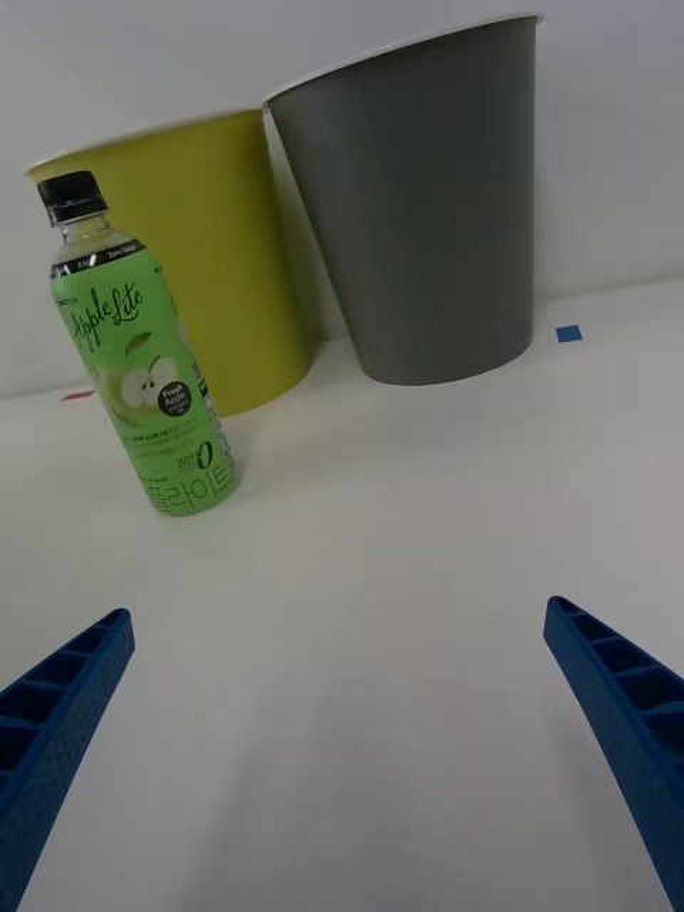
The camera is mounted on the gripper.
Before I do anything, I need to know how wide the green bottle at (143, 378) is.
approximately 60 mm
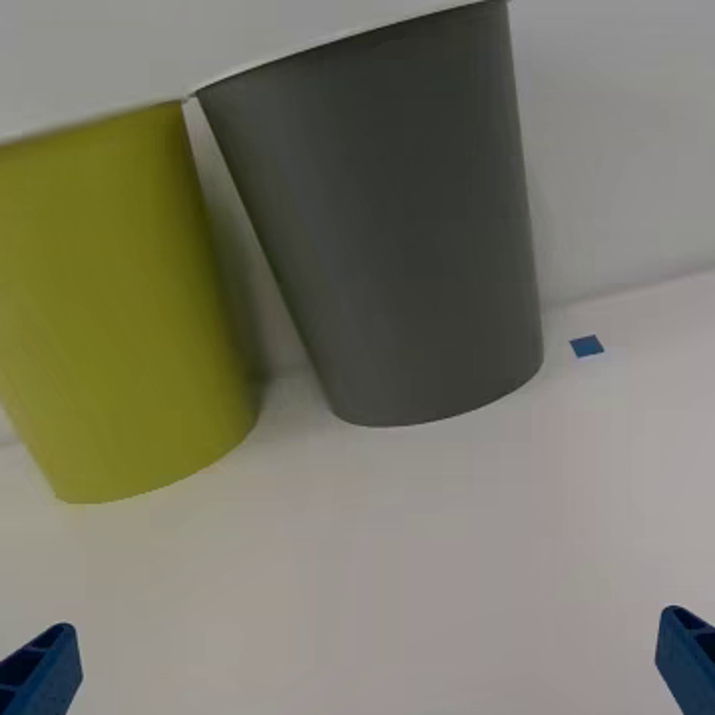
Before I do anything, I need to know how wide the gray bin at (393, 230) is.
approximately 167 mm
